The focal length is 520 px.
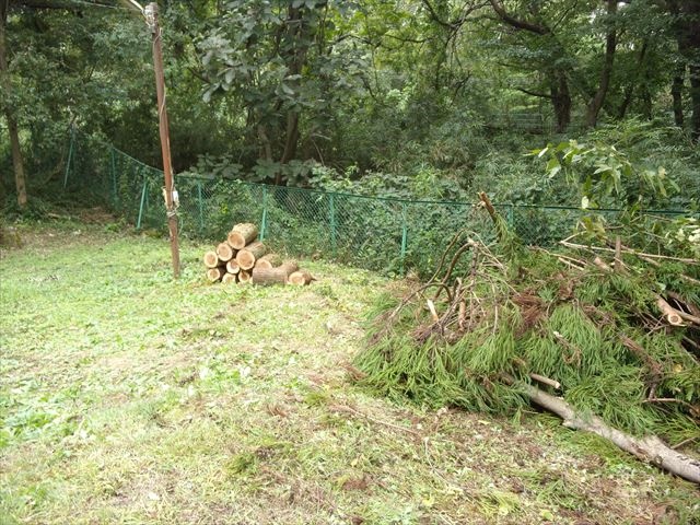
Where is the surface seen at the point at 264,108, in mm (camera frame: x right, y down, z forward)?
(-1605, -2873, 9805)

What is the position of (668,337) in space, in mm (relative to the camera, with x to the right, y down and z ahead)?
(2308, 542, 3797)

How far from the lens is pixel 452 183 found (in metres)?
8.57

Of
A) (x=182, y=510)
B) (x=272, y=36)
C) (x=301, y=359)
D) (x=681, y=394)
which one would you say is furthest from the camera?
(x=272, y=36)

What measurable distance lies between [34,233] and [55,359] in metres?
6.96

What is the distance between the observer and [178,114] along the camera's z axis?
501 inches

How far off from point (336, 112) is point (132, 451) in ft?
29.8

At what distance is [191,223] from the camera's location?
9.88 m

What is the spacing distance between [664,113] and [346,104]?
23.2 feet

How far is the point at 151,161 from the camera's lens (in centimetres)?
1309

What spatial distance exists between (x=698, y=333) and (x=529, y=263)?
1333 millimetres

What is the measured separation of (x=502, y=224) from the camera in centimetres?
436

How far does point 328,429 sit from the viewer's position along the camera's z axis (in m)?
3.42

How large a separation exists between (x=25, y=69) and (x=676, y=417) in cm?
1168

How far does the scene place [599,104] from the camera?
11469mm

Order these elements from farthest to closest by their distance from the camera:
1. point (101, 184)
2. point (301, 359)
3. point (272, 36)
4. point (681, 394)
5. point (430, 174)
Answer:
point (101, 184) > point (272, 36) > point (430, 174) > point (301, 359) > point (681, 394)

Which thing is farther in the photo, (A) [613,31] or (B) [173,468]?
(A) [613,31]

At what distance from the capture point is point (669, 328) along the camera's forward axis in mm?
3836

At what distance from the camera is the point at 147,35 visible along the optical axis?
32.0 ft

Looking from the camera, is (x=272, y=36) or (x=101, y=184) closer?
(x=272, y=36)

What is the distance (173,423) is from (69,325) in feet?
9.25

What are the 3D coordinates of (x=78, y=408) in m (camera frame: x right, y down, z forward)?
(-1.96, 1.05, 3.78)

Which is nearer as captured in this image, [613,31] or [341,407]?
[341,407]
